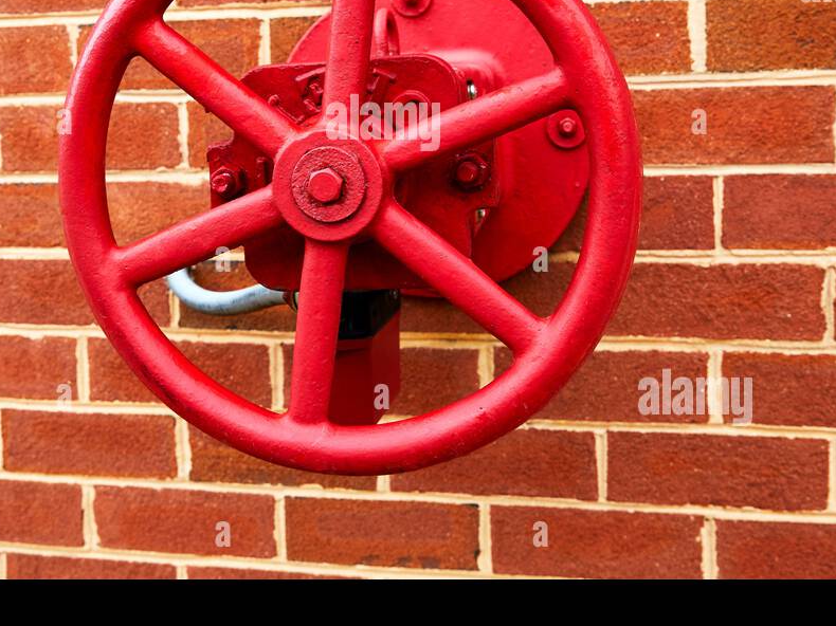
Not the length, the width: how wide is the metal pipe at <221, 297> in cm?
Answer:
About 2.2 cm across.
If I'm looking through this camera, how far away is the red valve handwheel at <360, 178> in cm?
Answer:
Roughly 90.8 cm from the viewpoint.
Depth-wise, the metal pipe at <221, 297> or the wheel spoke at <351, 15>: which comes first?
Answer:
The wheel spoke is closer to the camera.
